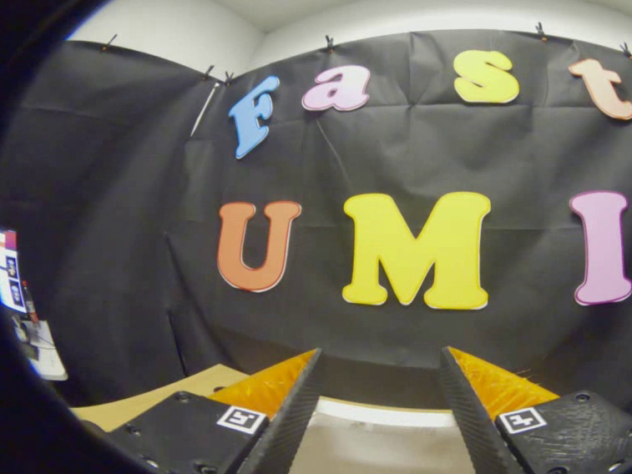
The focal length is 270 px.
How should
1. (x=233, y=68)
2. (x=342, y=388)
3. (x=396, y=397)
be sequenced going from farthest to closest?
(x=233, y=68) > (x=342, y=388) > (x=396, y=397)

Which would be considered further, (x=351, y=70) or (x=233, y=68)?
(x=233, y=68)

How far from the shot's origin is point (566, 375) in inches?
12.85

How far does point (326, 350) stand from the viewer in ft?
2.140

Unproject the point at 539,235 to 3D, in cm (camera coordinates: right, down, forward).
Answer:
(47.3, -0.3, 41.7)

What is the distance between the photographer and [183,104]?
969 millimetres

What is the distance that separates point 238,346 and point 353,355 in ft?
1.304

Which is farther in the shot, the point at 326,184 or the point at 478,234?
the point at 326,184

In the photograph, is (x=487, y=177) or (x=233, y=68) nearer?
(x=487, y=177)

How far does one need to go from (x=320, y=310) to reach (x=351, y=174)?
0.407 m

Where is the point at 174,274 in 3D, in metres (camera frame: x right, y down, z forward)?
(-0.557, 0.159, 0.908)

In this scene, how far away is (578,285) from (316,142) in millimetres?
812

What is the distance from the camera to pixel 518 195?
17.83 inches

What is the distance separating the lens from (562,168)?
0.391 metres

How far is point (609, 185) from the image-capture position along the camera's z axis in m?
0.305

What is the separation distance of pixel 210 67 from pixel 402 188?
4.091 ft

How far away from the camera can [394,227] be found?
0.593m

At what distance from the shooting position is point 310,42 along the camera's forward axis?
1185 mm

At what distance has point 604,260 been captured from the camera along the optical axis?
0.998 feet

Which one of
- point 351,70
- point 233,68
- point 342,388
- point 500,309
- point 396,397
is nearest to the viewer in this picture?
point 500,309

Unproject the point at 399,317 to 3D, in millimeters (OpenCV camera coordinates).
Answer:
(188, 218, 572)

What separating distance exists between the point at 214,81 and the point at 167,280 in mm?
1056

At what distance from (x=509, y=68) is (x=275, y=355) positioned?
119.3 centimetres
